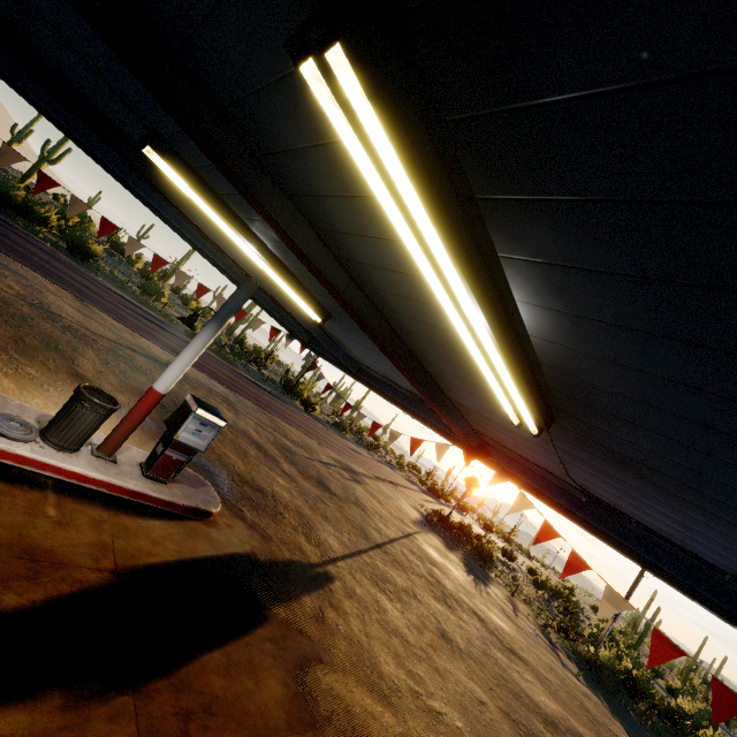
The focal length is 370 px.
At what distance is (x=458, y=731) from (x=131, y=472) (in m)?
7.48

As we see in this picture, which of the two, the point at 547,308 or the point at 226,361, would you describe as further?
the point at 226,361

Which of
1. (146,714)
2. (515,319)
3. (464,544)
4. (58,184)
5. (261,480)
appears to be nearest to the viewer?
(515,319)

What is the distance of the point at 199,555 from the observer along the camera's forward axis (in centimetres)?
598

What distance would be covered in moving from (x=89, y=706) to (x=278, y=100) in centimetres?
480

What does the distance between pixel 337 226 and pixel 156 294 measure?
92.8 feet

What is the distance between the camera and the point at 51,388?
726 cm

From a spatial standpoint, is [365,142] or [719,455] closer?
[365,142]

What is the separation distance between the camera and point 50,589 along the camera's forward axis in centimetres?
377

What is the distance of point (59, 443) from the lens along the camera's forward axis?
5441mm

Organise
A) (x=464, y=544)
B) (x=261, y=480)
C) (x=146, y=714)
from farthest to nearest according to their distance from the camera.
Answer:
(x=464, y=544)
(x=261, y=480)
(x=146, y=714)

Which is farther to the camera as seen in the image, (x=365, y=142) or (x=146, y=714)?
(x=146, y=714)

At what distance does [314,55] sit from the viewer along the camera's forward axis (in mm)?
1301

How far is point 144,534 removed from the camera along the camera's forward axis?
18.0ft

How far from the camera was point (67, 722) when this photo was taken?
2.92 metres

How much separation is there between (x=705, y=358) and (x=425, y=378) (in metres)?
3.29

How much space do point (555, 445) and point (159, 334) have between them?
1940cm

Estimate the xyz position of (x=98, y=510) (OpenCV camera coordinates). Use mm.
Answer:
(-3859, 2032, 5266)

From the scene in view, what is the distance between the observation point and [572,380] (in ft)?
7.61

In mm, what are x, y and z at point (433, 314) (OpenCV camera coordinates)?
(519, -427, 2939)

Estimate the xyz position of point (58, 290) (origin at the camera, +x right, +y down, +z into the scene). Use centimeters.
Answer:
(-1083, -271, 1286)

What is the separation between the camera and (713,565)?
3559 mm

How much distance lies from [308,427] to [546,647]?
17853mm
